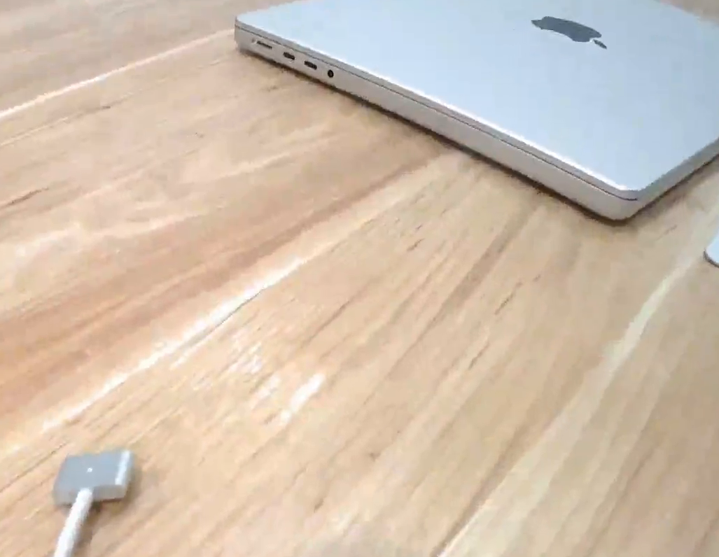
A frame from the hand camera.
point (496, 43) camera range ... 15.2 inches
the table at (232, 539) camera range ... 5.7 inches
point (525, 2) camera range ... 18.1 inches
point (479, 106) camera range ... 12.4 inches
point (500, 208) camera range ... 11.1 inches
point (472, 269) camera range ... 9.7 inches
